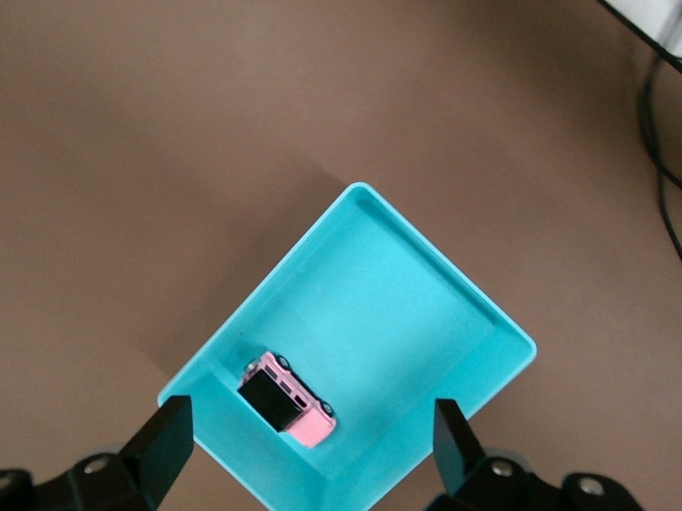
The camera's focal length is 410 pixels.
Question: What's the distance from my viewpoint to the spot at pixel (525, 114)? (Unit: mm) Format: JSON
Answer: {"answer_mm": 462}

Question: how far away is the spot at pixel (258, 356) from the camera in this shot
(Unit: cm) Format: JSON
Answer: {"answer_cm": 51.9}

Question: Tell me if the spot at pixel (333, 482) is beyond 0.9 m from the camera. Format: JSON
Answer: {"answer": false}

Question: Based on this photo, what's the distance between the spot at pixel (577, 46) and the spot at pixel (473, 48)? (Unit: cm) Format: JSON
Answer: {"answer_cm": 11.1}

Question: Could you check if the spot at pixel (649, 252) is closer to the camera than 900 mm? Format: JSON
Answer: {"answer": true}

